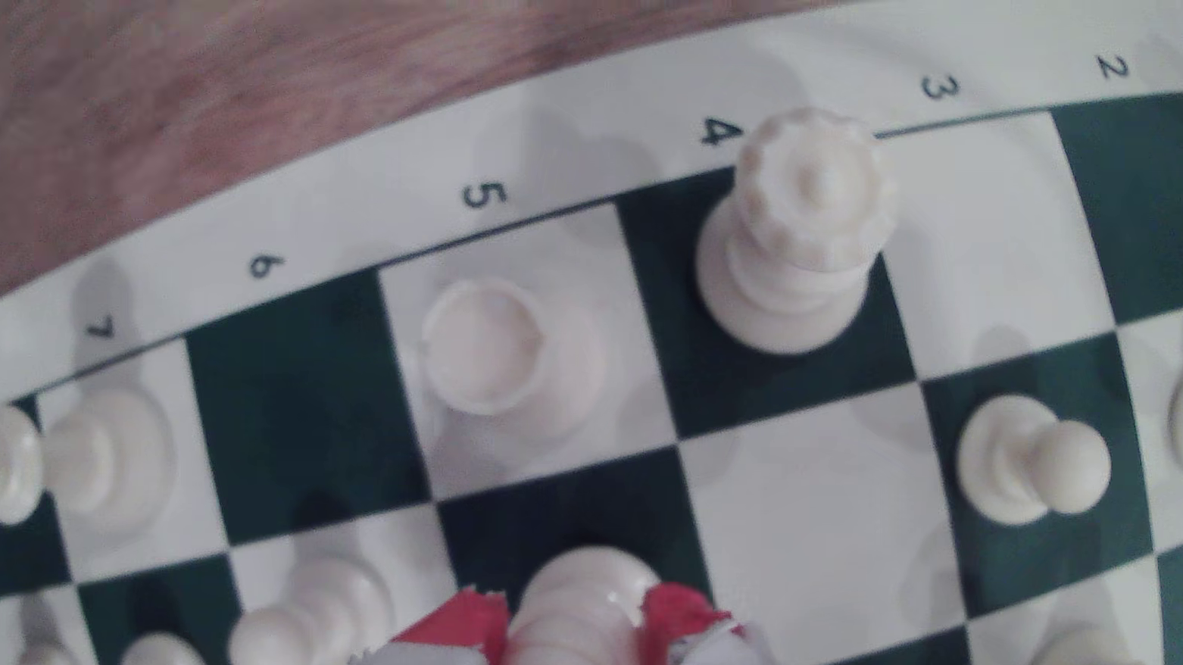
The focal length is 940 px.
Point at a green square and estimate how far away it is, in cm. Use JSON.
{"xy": [294, 359], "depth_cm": 14.3}
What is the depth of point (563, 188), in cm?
13.6
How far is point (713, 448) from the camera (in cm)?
13.3
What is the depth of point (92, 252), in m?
0.150
